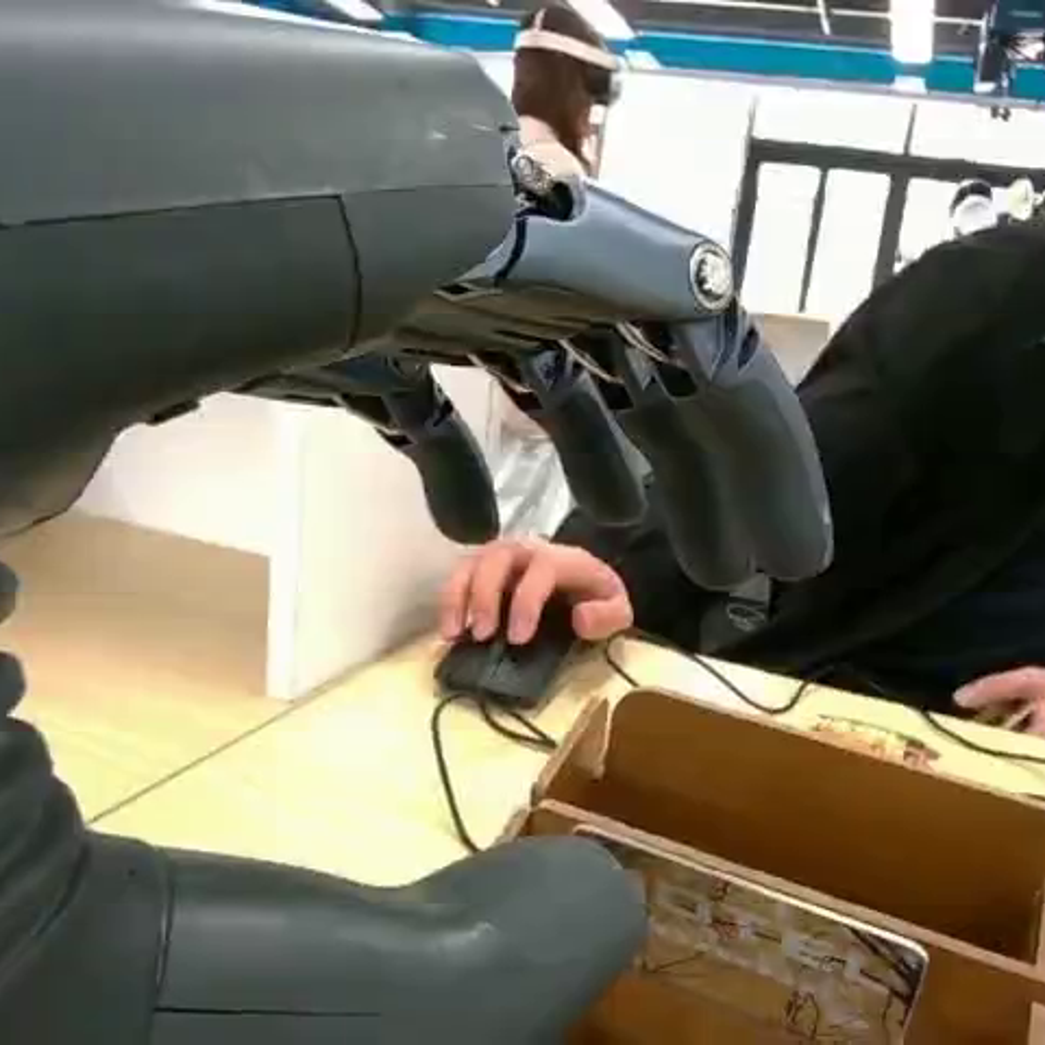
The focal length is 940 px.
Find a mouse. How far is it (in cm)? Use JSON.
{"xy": [490, 669], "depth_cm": 49.3}
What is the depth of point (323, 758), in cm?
41.3
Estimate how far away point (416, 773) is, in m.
0.415
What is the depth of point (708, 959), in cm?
14.8
